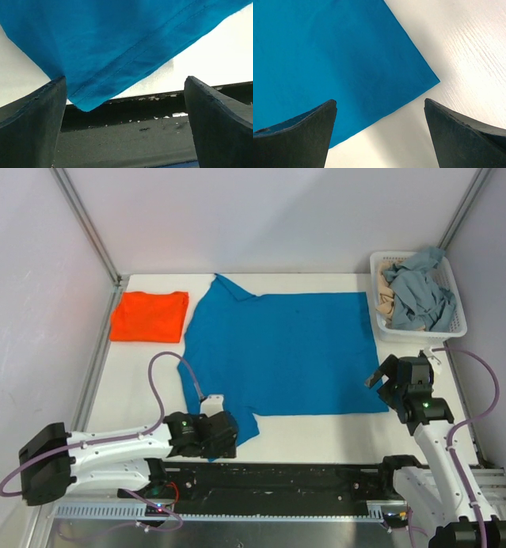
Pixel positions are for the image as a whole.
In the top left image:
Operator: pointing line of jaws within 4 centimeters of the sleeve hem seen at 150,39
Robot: yes
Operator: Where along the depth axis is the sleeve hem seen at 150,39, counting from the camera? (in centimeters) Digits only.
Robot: 15.1
